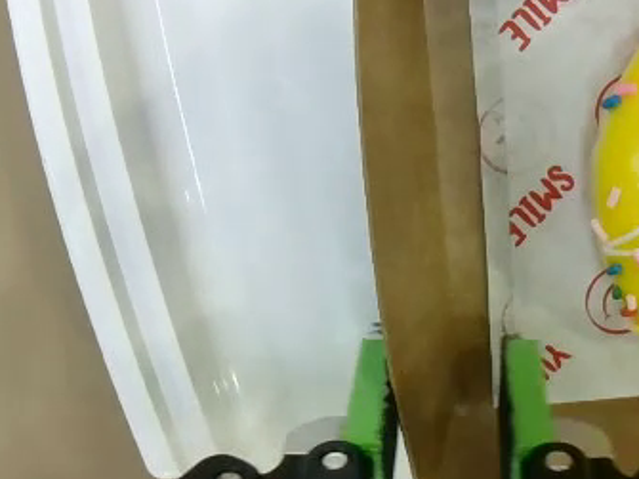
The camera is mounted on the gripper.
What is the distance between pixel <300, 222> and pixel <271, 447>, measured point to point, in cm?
Looks like 6.2 centimeters.
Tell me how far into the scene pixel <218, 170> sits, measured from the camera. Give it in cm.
15.7 centimeters.
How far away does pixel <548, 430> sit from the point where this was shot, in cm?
I'd estimate 11.5 centimeters.
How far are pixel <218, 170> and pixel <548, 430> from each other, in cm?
Roughly 9.0 centimeters.
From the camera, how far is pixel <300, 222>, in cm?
Roughly 15.8 centimeters from the viewpoint.
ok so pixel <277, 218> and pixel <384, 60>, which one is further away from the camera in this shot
Pixel <277, 218> is the more distant one.
